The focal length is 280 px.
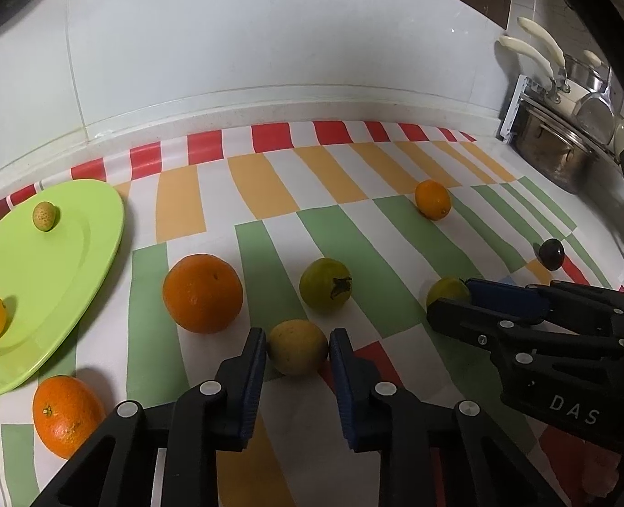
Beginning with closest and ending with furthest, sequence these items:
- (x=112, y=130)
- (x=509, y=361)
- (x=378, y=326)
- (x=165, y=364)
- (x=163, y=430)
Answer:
(x=163, y=430) < (x=509, y=361) < (x=165, y=364) < (x=378, y=326) < (x=112, y=130)

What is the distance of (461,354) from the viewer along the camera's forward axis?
0.14 m

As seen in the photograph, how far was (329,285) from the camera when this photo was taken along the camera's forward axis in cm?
13.8

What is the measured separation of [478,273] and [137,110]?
352 millimetres

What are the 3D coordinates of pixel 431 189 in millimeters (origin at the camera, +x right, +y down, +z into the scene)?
(99, -53, 212)

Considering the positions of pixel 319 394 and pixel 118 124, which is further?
pixel 118 124

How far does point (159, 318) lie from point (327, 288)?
3.72 inches

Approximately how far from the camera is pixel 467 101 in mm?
405

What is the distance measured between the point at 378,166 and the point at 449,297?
0.599 feet

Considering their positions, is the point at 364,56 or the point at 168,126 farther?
the point at 364,56

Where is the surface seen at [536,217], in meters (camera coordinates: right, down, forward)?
(0.284, -0.049, 0.267)

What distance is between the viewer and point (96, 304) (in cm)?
13.4

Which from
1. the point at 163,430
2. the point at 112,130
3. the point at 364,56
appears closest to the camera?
the point at 163,430

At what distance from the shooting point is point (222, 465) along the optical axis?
9.0 cm

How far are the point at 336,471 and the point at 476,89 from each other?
0.58 m

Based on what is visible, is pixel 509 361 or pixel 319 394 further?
pixel 319 394

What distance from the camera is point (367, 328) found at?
0.482ft

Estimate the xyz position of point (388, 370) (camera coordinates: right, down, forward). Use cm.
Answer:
(4.0, 5.9, 13.1)

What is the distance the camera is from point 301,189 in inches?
9.21

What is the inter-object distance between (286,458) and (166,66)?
1.074 ft

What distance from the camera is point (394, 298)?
6.41 inches

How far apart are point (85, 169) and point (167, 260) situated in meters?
0.17

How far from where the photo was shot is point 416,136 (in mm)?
354
